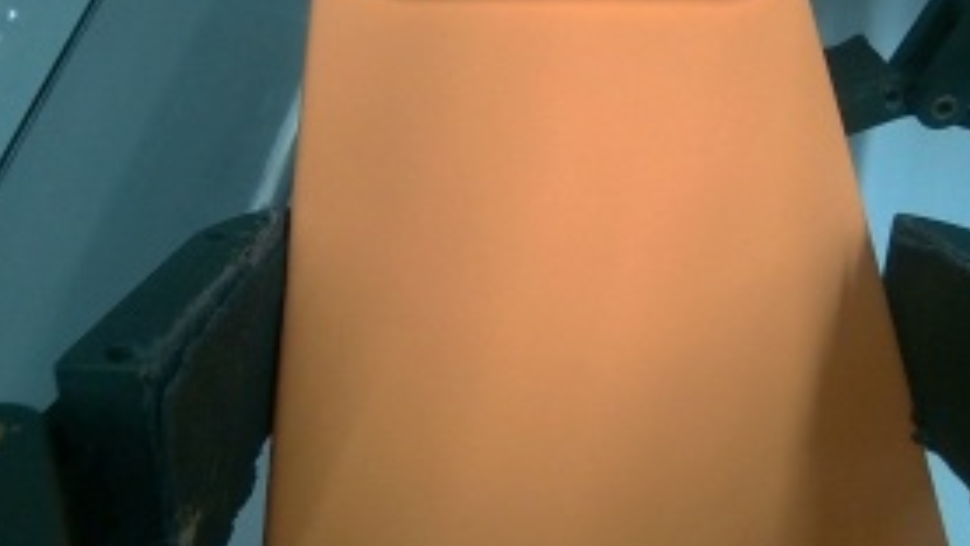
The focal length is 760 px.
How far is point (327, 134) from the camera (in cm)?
8.9
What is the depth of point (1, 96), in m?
0.201
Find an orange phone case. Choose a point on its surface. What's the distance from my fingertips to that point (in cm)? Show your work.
Where the fingertips would meet: pixel (586, 257), depth: about 11.4 cm
Orange phone case: pixel (590, 411), depth: about 8.0 cm
Forward = object depth - fingertip depth = 8.0 - 11.4 = -3.4 cm
Right of the fingertips: about -0.2 cm
Down from the fingertips: about 1.4 cm
Total distance = sqrt(forward^2 + right^2 + down^2) = sqrt((-3.4)^2 + (-0.2)^2 + 1.4^2) = 3.7 cm
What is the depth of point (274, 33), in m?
0.209
